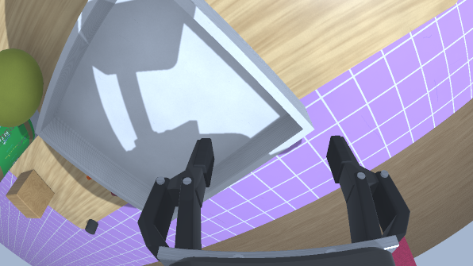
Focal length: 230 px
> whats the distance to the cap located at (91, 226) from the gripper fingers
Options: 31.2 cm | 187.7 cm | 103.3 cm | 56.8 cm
31.2 cm
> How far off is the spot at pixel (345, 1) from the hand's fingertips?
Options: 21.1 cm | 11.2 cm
11.2 cm
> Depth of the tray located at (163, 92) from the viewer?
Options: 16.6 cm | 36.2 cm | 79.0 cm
16.6 cm
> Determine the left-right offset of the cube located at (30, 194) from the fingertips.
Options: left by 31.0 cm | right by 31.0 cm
left by 31.0 cm
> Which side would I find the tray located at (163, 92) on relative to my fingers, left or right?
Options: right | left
left
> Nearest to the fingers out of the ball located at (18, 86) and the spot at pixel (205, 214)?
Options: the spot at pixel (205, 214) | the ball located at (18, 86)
the spot at pixel (205, 214)
